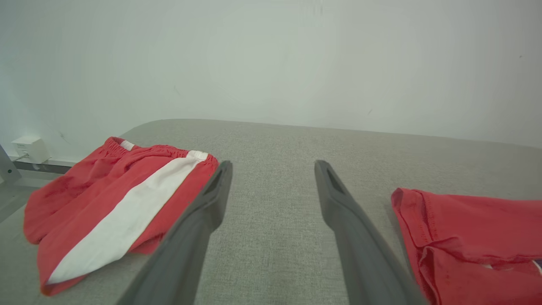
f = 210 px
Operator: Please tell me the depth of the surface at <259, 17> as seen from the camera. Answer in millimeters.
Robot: 504 mm
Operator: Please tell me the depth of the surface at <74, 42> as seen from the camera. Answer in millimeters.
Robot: 551 mm
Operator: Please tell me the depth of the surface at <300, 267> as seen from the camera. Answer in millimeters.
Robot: 188 mm
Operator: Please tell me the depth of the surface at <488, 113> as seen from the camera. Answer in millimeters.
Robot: 589 mm
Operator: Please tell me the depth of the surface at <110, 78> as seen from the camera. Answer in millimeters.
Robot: 598 mm
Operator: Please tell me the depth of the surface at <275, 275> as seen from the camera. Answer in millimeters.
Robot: 182 mm
